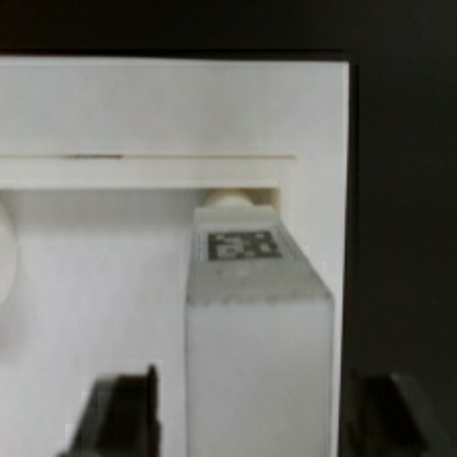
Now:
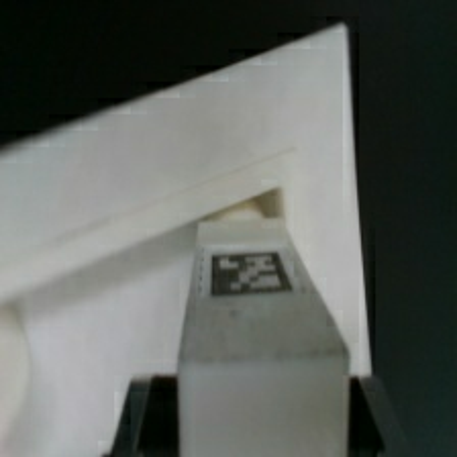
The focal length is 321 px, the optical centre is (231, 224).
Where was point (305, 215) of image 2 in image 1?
[296, 220]
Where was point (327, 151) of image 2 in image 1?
[323, 171]
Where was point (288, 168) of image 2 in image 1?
[287, 171]
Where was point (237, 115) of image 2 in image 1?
[248, 105]
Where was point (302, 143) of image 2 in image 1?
[302, 155]
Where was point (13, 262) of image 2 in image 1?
[21, 154]
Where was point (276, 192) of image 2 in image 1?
[273, 190]
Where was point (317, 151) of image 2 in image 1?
[314, 167]
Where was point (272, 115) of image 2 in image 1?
[278, 118]
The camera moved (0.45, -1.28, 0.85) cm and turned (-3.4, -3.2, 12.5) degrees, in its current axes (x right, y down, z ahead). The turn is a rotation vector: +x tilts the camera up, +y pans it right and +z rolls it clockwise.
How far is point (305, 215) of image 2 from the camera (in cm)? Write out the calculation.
Match in image 1: (296, 220)
Lens distortion: small
Without the rotation = (296, 220) rotated by (3.4, 3.2, -12.5) degrees = (310, 185)
Disparity in y = 185 − 215 = -30 px
Pixels from centre = 185 − 224 = -39 px
Depth = (focal length × move down − pixels from centre × move ahead) / disparity = (321 × (-1.28) − (-39) × 0.85) / (-30) = (-410.88 − (-33.15)) / (-30) = -377.73 / (-30) = 12.6 cm
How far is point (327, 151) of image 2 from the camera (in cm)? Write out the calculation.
Match in image 1: (323, 171)
Lens distortion: small, but non-square pixels can throw off triangulation
Depth ≈ 11.6 cm
